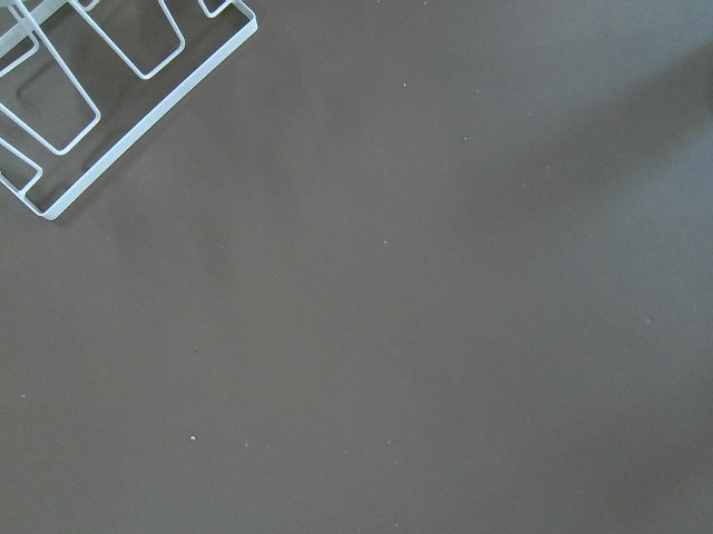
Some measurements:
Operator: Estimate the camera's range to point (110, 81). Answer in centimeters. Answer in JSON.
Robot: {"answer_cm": 40.9}
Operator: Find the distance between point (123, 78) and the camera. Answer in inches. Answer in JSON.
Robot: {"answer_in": 16.1}
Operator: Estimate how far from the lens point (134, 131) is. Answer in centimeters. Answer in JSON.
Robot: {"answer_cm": 40.3}
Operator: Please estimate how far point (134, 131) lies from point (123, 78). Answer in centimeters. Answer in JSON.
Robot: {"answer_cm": 4.6}
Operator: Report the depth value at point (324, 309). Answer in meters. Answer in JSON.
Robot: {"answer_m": 0.391}
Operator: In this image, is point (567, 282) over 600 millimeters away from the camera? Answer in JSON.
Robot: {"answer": false}
